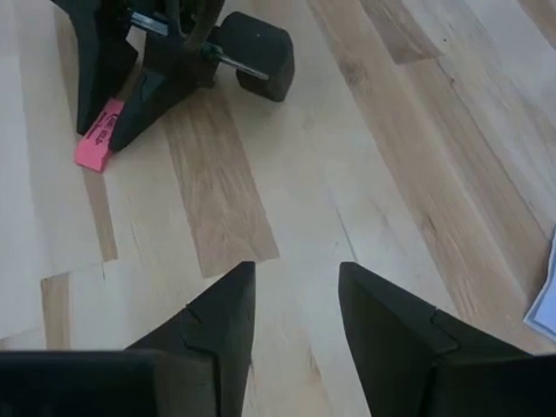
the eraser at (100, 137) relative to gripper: left by 11 cm, up by 1 cm, forward by 14 cm
